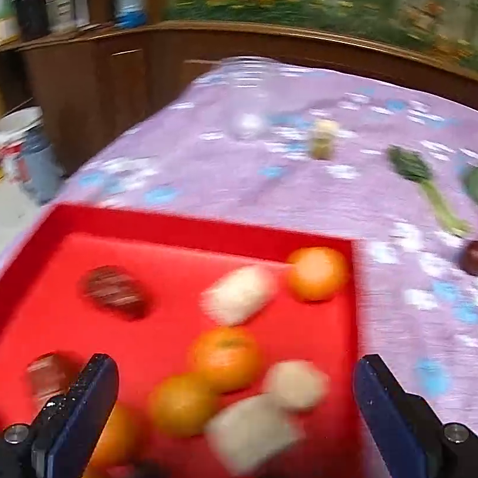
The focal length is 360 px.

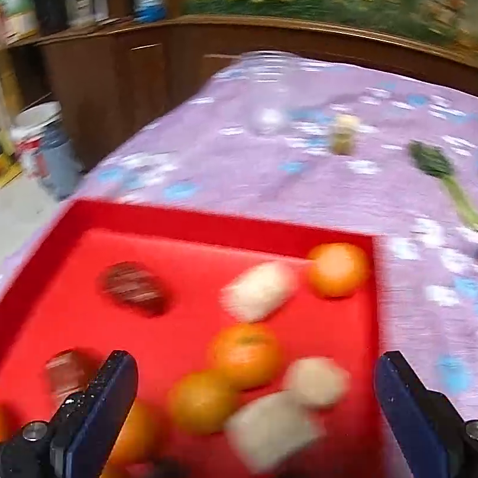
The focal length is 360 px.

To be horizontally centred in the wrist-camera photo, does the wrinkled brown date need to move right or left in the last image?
right

